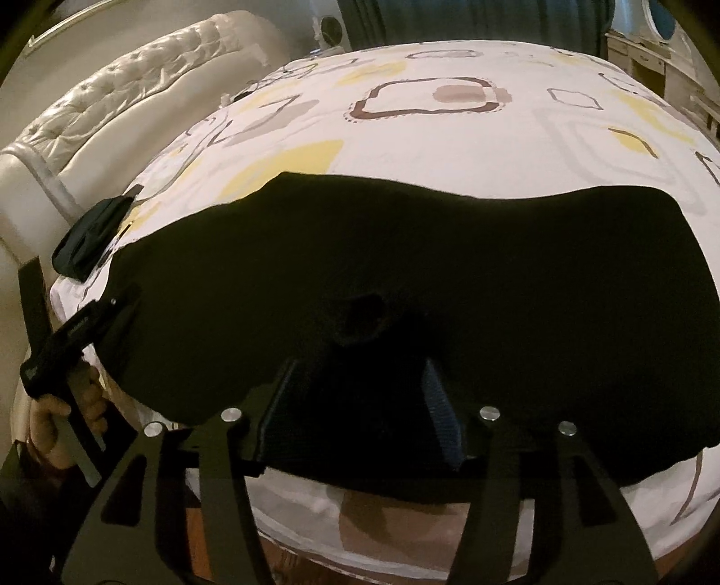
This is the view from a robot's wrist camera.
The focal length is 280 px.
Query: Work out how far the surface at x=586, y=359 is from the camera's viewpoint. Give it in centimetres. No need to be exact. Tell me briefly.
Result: Depth: 10 cm.
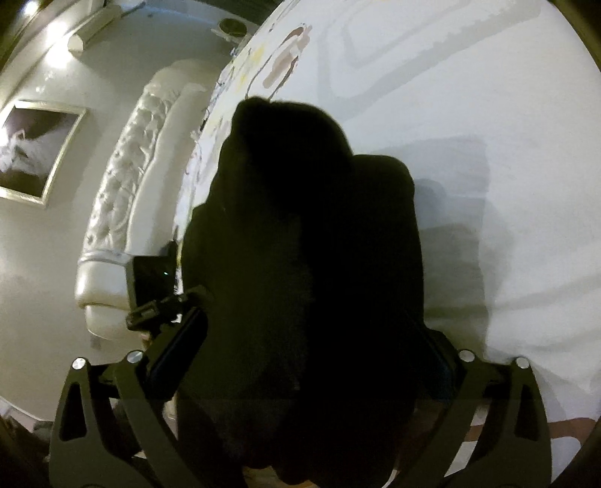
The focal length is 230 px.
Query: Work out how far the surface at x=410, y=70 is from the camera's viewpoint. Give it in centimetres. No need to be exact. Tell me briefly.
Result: Depth: 11 cm.
